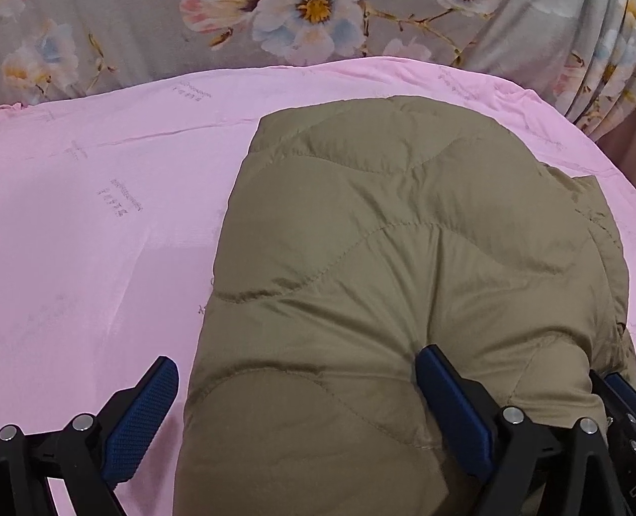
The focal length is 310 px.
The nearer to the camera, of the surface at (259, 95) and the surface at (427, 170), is the surface at (427, 170).
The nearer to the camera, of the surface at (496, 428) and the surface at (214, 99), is the surface at (496, 428).
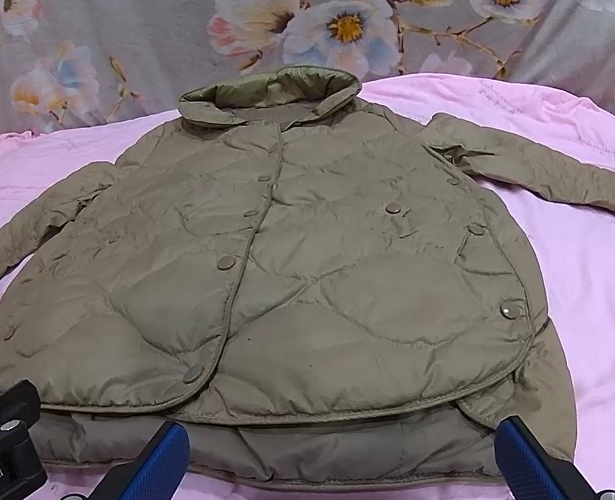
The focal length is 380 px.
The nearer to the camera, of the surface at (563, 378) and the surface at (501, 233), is the surface at (563, 378).
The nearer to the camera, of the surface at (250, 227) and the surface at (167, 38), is the surface at (250, 227).
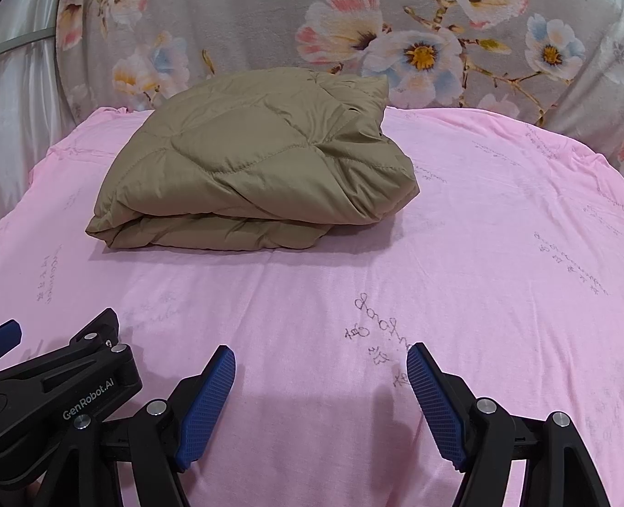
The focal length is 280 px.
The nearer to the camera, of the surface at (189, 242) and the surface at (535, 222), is the surface at (189, 242).
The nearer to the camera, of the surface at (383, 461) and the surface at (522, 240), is the surface at (383, 461).
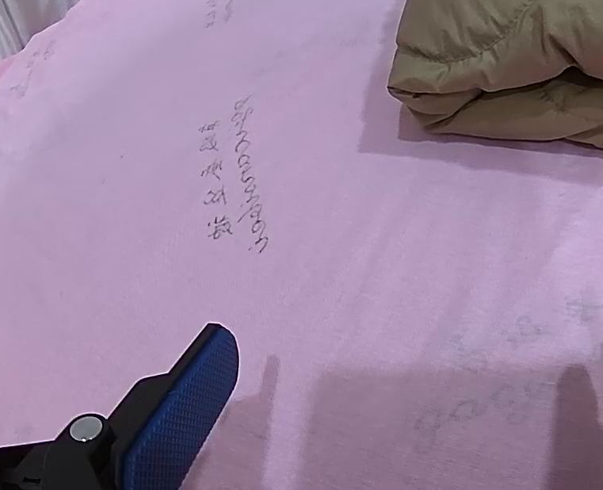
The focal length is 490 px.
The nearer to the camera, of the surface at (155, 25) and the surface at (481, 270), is the surface at (481, 270).
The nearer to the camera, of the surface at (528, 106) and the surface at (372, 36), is the surface at (528, 106).
